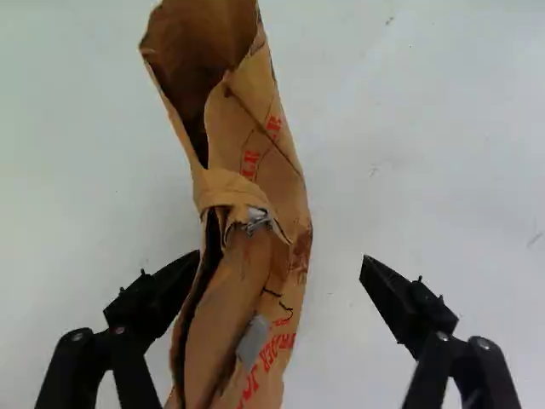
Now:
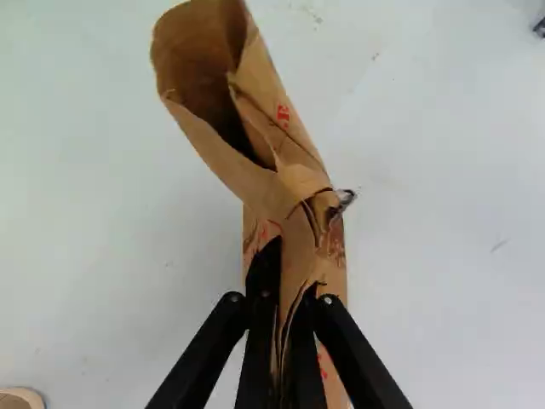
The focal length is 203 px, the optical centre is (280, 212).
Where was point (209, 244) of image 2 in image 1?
[192, 236]
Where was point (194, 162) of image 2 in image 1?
[175, 138]
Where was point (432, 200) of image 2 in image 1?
[461, 184]
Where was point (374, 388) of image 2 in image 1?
on the gripper
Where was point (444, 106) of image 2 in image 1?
[471, 76]
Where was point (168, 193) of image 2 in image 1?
[142, 176]
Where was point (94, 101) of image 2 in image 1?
[61, 71]
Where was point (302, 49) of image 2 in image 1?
[305, 10]
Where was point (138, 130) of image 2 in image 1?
[109, 102]
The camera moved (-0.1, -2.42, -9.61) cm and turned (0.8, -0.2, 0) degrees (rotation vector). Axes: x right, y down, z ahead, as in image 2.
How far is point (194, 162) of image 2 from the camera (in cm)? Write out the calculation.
Same point in image 1: (175, 138)
Lens distortion: small
Without the rotation = (175, 138) rotated by (-0.8, 0.2, 0) degrees = (176, 141)
Disparity in y = 141 - 162 = -21 px
Pixels from centre = 141 - 212 = -71 px
Depth = (focal length * move down - pixels from centre * move ahead) / disparity = (203 * (-2.42) - (-71) * (-9.61)) / (-21) = (-491.26 - 682.31) / (-21) = -1173.57 / (-21) = 55.9 cm
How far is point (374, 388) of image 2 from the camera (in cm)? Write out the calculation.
Same point in image 1: it moves with the camera, so can't triangulate
Depth by eye ~ 8.0 cm
